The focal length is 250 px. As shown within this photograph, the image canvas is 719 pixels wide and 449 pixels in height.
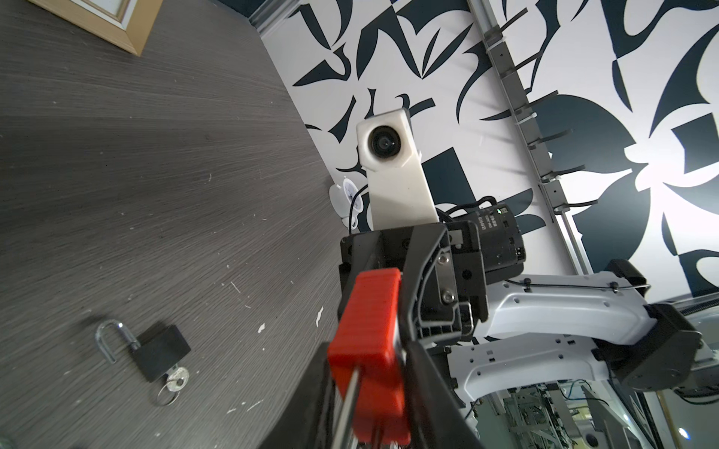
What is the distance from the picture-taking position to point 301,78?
0.65 m

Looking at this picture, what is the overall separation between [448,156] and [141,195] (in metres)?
0.57

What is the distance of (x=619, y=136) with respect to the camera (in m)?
0.52

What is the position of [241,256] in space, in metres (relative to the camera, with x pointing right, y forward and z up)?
(-0.162, 0.320, -0.050)

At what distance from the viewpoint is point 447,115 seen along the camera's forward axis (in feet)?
1.95

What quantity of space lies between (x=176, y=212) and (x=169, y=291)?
0.260ft

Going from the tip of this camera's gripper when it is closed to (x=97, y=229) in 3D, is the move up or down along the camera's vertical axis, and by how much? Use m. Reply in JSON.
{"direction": "up", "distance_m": 0.039}

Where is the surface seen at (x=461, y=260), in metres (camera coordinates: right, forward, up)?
(0.061, 0.166, -0.028)

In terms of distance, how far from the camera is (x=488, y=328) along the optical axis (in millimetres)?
271

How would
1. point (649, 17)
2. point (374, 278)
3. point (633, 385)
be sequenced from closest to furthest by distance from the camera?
point (374, 278) < point (633, 385) < point (649, 17)

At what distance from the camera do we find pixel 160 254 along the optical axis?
243mm

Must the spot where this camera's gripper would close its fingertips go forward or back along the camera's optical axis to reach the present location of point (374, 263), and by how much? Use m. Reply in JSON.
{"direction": "forward", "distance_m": 0.058}

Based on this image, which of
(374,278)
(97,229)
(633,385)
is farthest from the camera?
(633,385)

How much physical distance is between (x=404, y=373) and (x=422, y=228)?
0.09 m

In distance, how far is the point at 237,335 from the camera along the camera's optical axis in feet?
0.91

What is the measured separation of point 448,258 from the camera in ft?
0.51

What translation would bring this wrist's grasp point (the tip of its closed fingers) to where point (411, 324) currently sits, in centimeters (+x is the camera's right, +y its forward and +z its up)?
(1.7, 0.2, 1.2)

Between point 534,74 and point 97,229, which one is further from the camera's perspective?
point 534,74

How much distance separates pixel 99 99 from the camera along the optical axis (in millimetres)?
246

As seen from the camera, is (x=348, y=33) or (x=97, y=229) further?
(x=348, y=33)

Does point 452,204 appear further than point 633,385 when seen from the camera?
Yes

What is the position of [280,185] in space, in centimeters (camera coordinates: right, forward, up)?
(-15.5, 44.4, 4.8)

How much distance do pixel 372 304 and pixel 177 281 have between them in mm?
247

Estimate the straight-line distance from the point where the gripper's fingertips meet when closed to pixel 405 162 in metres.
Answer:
0.11

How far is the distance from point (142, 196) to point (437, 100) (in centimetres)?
56.7

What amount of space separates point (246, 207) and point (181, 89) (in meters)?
0.17

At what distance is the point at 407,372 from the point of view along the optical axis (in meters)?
0.08
